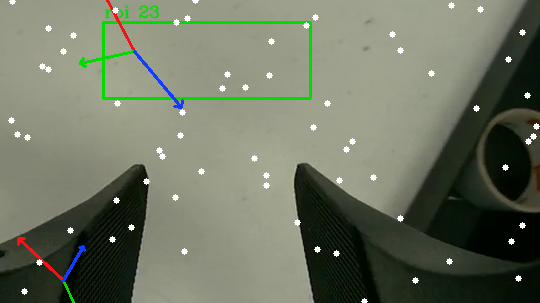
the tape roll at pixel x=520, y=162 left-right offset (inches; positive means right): 10.6
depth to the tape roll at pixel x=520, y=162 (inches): 15.3
